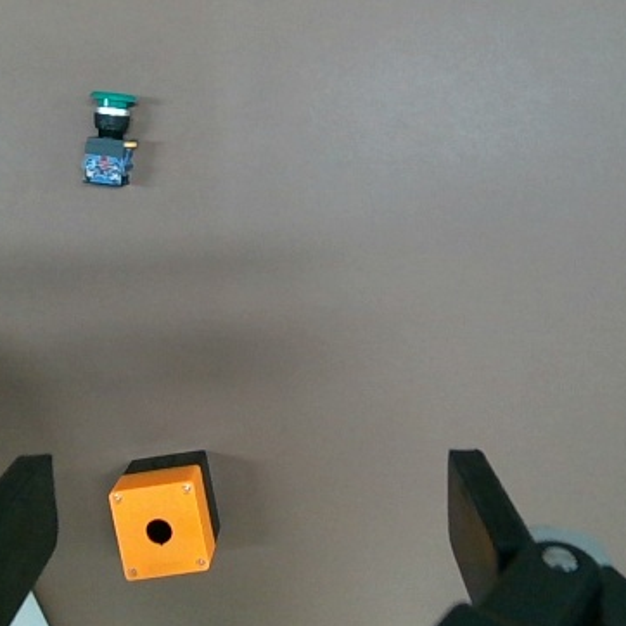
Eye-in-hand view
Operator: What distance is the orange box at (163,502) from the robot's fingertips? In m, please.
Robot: 0.435 m
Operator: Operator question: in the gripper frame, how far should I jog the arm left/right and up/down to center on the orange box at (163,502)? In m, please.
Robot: left by 0.096 m, down by 0.217 m
